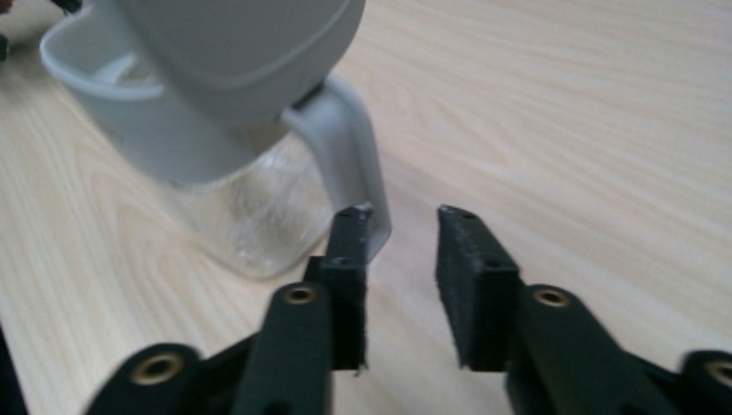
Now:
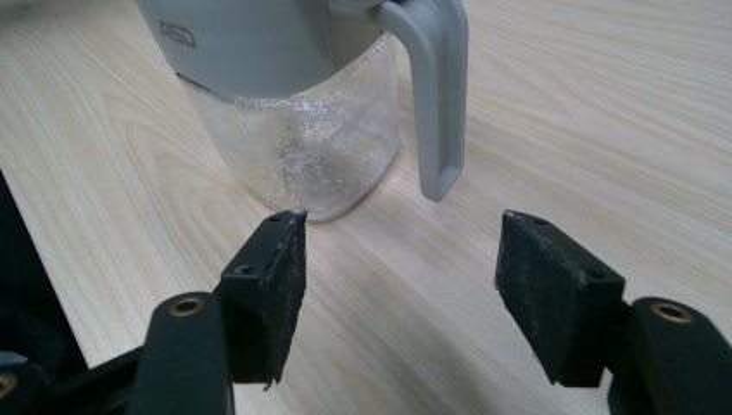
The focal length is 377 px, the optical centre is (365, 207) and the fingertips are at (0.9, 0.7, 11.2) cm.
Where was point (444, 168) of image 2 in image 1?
[373, 232]
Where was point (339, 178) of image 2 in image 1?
[285, 234]
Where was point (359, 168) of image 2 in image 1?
[304, 223]
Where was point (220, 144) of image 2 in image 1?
[172, 210]
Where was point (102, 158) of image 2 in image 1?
[67, 211]
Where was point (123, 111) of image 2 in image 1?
[90, 162]
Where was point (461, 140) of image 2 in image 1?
[384, 206]
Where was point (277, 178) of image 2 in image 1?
[225, 238]
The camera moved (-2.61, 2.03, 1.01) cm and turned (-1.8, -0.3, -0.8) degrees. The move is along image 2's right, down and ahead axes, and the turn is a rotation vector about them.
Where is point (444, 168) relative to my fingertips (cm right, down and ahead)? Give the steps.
Same point in image 1: (373, 232)
Lens distortion: small
With the camera's turn undone = (373, 232) rotated by (1.8, 0.3, 0.8) degrees = (375, 220)
Shift in x = 375 − 444 = -69 px
Pixels from centre = 375 − 365 = 10 px
Depth = (focal length × move right − pixels from centre × move ahead) / shift = (377 × (-2.61) − 10 × 1.01) / (-69) = (-983.97 − 10.1) / (-69) = -994.07 / (-69) = 14.4 cm
Right of the camera = (x − centre x) × depth / focal length = (444 − 365) × 14.4 / 377 = 3.0 cm
Down from the camera = (y − centre y) × depth / focal length = (168 − 207) × 14.4 / 377 = -1.5 cm
Offset = (right, down, depth) − fingertips = (3.0, -1.5, 14.4) − (0.9, 0.7, 11.2) = (2.1, -2.2, 3.2) cm
Is that point where the fingertips would close? no
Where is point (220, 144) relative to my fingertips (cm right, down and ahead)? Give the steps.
Same point in image 1: (172, 210)
Lens distortion: small
With the camera's turn undone = (172, 210) rotated by (1.8, 0.3, 0.8) degrees = (174, 195)
Shift in y = 195 − 144 = 51 px
Pixels from centre = 195 − 207 = -12 px
Depth = (focal length × move down − pixels from centre × move ahead) / shift = (377 × 2.03 − (-12) × 1.01) / 51 = (765.31 − (-12.12)) / 51 = 777.43 / 51 = 15.2 cm
Right of the camera = (x − centre x) × depth / focal length = (220 − 365) × 15.2 / 377 = -5.8 cm
Down from the camera = (y − centre y) × depth / focal length = (144 − 207) × 15.2 / 377 = -2.5 cm
Offset = (right, down, depth) − fingertips = (-5.8, -2.5, 15.2) − (0.9, 0.7, 11.2) = (-6.7, -3.2, 4.0) cm
Is that point where the fingertips would close? no
